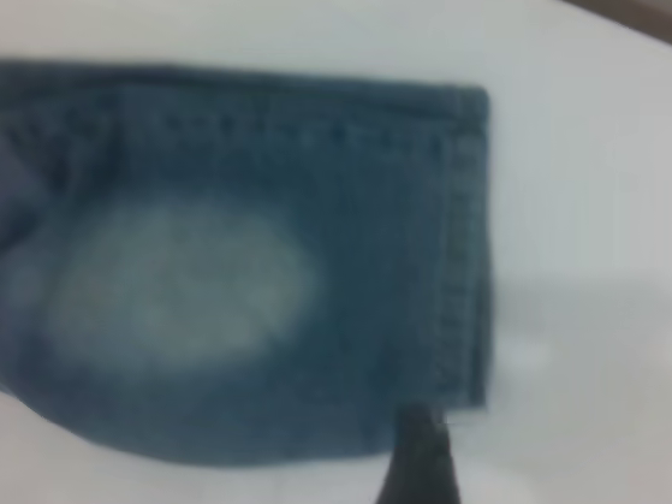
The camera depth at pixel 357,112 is 45.9cm.
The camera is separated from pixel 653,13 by 50.9cm.
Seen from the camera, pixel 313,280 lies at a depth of 42.9cm.
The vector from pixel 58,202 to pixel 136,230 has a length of 5.3cm.
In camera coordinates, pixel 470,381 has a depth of 43.9cm.
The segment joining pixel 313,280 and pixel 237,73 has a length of 15.5cm.
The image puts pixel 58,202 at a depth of 43.9cm.
